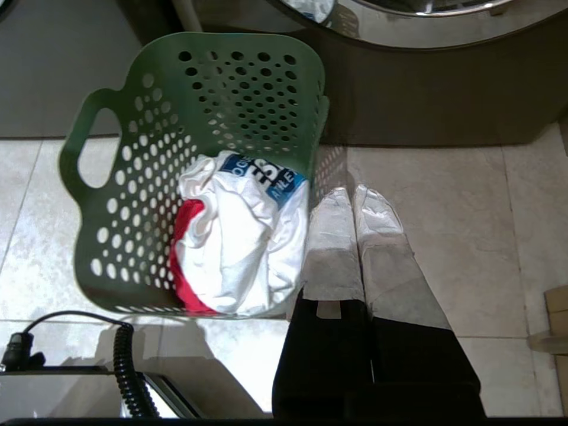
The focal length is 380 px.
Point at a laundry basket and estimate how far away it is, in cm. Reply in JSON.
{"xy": [222, 90], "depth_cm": 62.4}
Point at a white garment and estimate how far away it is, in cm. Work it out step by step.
Location: (238, 247)
Edge pixels: (235, 314), (245, 156)
Size in the image = sqrt((245 - 235)^2 + (314 - 156)^2) = 158 px
Actual size: about 26.1 cm
Depth = focal length * actual size / size in the image = 380 * 26.1 / 158 = 62.8 cm
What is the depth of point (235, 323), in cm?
67.8
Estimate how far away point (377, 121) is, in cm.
70.2
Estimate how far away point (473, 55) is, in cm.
54.0
